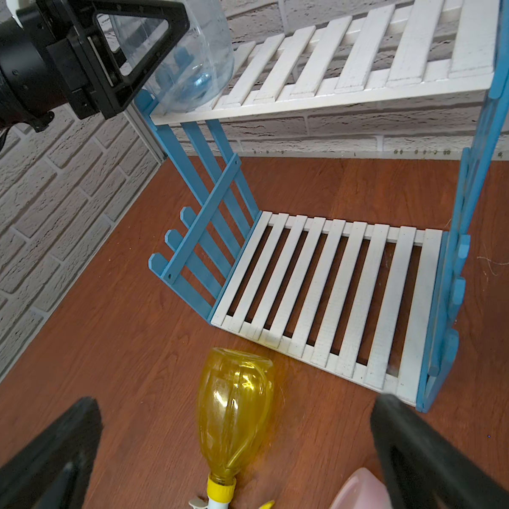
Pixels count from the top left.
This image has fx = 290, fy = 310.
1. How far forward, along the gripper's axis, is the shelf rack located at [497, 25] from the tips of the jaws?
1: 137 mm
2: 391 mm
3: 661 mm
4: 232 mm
1
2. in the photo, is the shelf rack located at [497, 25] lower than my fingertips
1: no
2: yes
1
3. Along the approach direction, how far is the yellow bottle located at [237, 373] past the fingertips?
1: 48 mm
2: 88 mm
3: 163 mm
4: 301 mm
3
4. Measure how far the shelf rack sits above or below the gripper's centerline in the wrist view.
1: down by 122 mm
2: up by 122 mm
2
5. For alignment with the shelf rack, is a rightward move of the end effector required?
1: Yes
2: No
1
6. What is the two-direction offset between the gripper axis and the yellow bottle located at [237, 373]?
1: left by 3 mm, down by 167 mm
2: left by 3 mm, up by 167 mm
1
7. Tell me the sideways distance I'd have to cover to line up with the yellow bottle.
Left by 3 mm.
